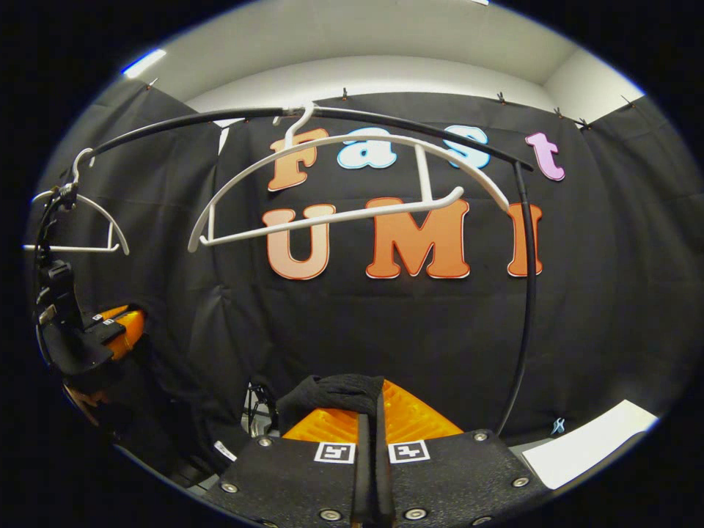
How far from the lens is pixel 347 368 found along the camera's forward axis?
2.489 feet

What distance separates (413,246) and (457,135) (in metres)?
0.48

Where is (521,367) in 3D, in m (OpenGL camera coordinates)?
(0.287, -0.201, -0.283)

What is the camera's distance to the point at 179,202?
29.73 inches

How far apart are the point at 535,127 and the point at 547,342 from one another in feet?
3.67

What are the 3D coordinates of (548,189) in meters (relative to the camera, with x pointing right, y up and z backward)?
(0.793, 0.358, -0.658)

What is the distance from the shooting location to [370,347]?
2.431ft

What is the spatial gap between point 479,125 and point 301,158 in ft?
2.69

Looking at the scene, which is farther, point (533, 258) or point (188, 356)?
point (188, 356)

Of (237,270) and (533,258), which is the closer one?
(533,258)

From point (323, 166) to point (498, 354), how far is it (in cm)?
105.9

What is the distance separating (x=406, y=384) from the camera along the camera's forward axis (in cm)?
70.0

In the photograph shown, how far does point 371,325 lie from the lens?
0.74 meters

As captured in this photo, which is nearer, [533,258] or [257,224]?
[533,258]

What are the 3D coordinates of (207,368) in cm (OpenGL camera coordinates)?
(-62.5, -49.2, -75.8)

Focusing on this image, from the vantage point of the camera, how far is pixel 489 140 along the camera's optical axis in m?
0.74

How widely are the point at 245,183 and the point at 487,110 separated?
1231mm

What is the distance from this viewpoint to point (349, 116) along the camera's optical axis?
25.7cm

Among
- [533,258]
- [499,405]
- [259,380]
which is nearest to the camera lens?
[533,258]

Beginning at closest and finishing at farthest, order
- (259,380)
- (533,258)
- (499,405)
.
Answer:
(533,258) < (499,405) < (259,380)

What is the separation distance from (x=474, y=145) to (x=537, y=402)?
1121 mm

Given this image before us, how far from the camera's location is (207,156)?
0.88m

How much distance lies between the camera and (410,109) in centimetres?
83.6
